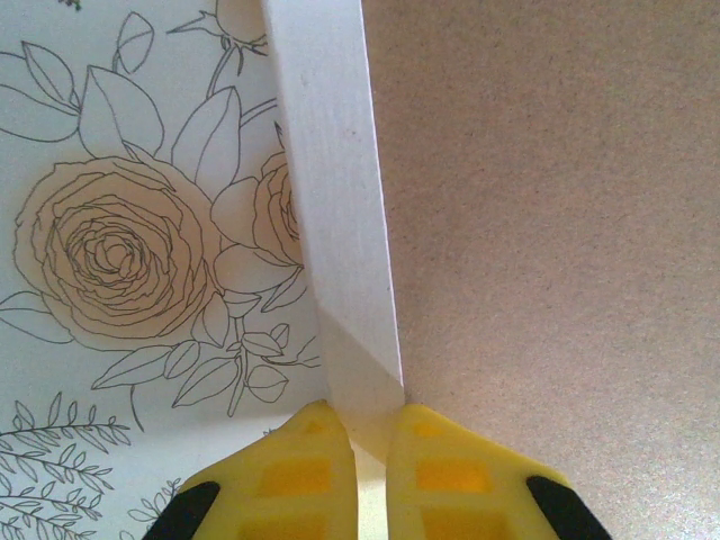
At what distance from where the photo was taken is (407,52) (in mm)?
82

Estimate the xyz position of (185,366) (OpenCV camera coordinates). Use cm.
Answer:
(-4.0, 2.1, 9.7)

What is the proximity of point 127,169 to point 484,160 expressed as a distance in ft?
0.23

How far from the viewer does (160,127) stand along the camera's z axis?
0.274ft

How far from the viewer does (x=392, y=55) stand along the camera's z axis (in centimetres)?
8.2

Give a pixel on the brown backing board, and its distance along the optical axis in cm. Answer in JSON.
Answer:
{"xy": [540, 225], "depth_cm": 9.3}

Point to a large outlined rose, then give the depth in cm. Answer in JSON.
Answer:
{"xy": [114, 249], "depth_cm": 8.8}

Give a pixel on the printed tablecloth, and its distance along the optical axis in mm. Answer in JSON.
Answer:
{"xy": [68, 371], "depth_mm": 94}

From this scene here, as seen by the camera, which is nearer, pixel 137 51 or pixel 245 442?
pixel 137 51

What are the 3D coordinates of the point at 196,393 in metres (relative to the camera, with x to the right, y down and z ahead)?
(-0.038, 0.028, 0.099)

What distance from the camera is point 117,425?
9.9cm

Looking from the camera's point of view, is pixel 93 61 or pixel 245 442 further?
pixel 245 442

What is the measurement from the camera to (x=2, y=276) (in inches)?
3.44

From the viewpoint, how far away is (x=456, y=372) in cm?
10.1

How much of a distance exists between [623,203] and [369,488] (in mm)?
84

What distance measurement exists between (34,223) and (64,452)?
53mm

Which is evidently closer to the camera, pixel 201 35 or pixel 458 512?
pixel 458 512

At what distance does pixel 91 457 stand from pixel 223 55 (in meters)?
0.09

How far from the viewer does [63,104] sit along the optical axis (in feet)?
0.26

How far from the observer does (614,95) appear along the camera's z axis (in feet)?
0.28
